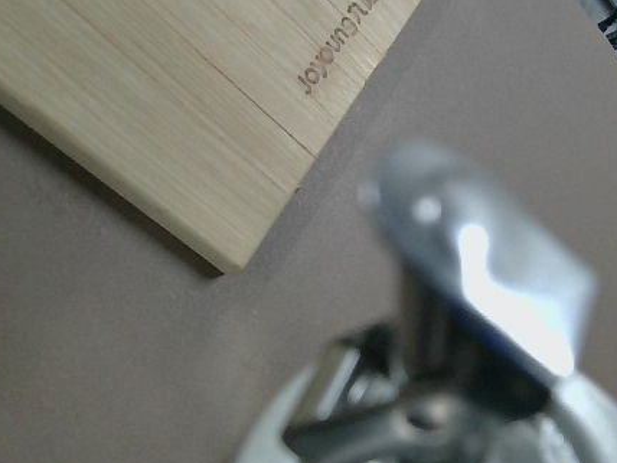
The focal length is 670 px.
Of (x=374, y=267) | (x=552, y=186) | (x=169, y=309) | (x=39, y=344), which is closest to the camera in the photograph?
(x=39, y=344)

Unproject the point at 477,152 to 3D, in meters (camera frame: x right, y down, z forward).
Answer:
(0.096, -0.045, 0.372)

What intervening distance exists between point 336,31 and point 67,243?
6.02 inches

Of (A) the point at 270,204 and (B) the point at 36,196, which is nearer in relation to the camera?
(B) the point at 36,196

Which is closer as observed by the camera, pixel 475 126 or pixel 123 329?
pixel 123 329

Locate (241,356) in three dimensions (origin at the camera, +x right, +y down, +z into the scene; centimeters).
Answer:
(-2.9, 5.4, 29.0)

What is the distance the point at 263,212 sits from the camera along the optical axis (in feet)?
0.934

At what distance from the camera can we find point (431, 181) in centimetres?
28.6

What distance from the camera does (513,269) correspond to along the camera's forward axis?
0.210m

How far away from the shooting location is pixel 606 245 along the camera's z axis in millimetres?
419

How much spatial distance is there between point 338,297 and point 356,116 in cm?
9.2

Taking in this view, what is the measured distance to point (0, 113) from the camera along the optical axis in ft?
0.842

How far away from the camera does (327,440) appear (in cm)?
18.0

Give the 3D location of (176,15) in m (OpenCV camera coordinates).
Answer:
(-0.053, -0.087, 0.277)

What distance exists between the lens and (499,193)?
0.321 metres

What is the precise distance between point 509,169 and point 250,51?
175mm

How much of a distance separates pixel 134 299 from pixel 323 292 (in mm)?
87

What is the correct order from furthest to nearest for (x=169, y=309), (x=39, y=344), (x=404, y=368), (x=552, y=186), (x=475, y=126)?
1. (x=552, y=186)
2. (x=475, y=126)
3. (x=169, y=309)
4. (x=39, y=344)
5. (x=404, y=368)

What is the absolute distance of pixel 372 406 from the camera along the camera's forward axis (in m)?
0.177

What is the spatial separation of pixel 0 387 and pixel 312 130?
0.160m

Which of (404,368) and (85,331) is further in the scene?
(85,331)

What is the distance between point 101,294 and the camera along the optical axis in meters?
0.266

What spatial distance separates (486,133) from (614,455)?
0.211m
